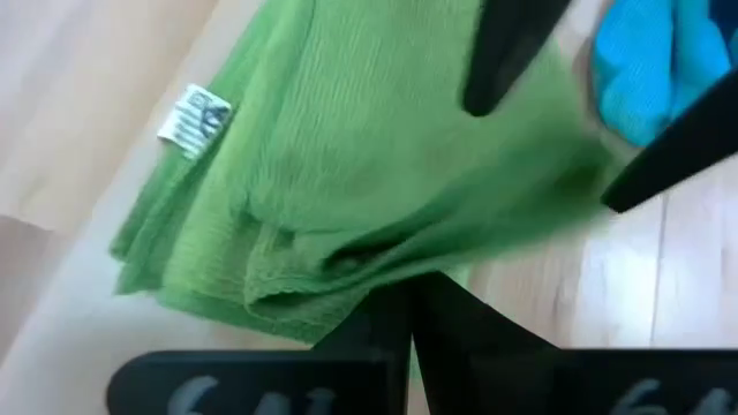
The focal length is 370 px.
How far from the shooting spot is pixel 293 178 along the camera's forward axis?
0.116 meters

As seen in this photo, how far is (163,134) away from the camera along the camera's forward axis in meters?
0.113

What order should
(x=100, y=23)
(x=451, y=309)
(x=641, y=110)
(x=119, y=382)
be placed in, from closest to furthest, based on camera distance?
1. (x=119, y=382)
2. (x=451, y=309)
3. (x=100, y=23)
4. (x=641, y=110)

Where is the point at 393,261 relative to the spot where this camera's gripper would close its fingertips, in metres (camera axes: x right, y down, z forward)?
(-0.004, -0.005, -0.002)

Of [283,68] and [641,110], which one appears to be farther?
[641,110]

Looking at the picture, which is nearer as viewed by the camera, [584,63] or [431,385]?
[431,385]

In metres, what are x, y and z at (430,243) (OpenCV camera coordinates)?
(0.018, 0.010, 0.115)

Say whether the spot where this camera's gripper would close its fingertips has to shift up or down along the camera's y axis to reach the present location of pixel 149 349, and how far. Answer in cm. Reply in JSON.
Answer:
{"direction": "down", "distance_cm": 2.0}

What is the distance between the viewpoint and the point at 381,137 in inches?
5.01

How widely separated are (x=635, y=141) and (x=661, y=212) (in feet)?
0.122

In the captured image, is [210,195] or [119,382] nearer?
[119,382]

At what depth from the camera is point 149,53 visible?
121 millimetres

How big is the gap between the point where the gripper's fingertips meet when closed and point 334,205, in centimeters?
3.0

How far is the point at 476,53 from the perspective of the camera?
0.218 feet

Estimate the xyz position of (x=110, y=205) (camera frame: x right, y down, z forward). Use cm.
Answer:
(-7.7, -0.2, 10.8)

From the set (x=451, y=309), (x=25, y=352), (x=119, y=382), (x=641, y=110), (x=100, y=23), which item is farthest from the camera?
(x=641, y=110)

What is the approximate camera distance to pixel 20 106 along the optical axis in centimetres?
10.6

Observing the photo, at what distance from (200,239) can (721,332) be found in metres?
0.233

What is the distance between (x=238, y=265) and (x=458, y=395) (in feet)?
0.231

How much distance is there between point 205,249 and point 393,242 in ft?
0.177

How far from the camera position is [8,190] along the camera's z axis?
10.1cm

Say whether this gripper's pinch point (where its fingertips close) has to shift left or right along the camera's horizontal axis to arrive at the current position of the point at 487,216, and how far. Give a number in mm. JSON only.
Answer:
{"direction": "right", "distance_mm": 27}

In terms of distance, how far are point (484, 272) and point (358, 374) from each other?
11.8cm

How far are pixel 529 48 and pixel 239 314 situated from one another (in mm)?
98

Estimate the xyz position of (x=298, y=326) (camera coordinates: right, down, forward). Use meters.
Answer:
(-0.022, 0.034, 0.109)

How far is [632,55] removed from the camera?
0.189 metres

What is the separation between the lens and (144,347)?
0.104 metres
